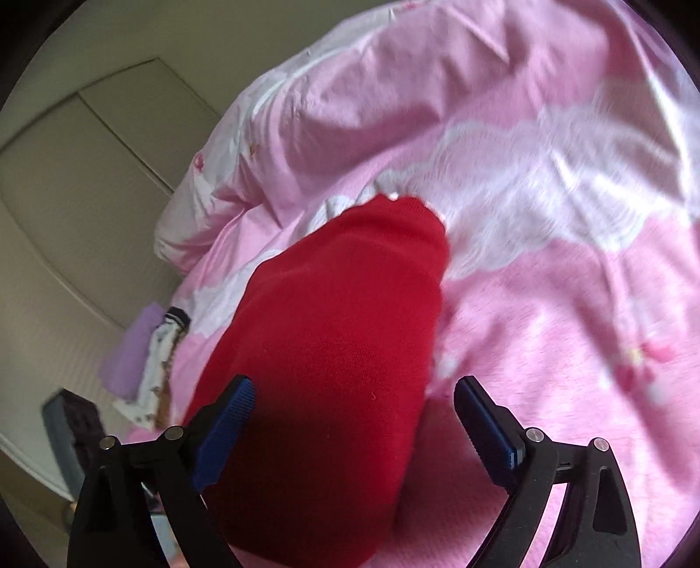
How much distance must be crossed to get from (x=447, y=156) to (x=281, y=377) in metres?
0.186

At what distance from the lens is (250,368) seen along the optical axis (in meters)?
0.116

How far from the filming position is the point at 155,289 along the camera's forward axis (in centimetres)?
116.5

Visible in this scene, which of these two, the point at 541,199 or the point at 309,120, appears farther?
the point at 309,120

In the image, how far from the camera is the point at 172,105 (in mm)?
1317

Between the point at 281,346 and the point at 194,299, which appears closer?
the point at 281,346

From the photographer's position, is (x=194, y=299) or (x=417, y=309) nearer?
(x=417, y=309)

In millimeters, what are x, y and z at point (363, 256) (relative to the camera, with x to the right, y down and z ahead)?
(5, -23, 141)

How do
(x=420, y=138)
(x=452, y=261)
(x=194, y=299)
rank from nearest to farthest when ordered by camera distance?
(x=452, y=261) < (x=420, y=138) < (x=194, y=299)

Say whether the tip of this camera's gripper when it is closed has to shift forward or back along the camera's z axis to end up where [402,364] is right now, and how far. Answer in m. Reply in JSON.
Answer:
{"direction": "back", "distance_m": 0.019}

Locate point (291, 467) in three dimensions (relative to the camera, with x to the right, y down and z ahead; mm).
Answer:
(-24, 65, 88)

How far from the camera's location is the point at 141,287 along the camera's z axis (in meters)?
1.092

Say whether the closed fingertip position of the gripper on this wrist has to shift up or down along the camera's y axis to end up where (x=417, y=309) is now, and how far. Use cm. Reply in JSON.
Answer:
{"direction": "up", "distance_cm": 3.2}

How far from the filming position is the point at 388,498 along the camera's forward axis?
8.4 cm

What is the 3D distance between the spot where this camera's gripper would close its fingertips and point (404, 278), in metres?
0.053

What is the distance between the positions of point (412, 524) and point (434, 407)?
0.060 meters

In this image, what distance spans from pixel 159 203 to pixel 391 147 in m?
1.640

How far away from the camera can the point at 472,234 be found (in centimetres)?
16.6

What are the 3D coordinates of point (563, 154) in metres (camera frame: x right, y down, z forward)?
(0.151, -0.104, 0.128)

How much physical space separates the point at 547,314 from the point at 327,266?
0.120 meters

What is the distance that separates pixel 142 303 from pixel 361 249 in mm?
1441

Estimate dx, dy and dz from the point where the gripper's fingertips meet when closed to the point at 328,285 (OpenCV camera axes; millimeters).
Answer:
(-13, -43, 4)

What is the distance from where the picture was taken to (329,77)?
0.245 meters

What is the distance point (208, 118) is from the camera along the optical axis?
160.9cm

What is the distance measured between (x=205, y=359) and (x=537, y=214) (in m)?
0.365

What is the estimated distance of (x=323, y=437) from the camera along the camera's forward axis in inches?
3.66

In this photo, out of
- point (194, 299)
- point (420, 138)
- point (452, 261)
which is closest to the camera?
point (452, 261)
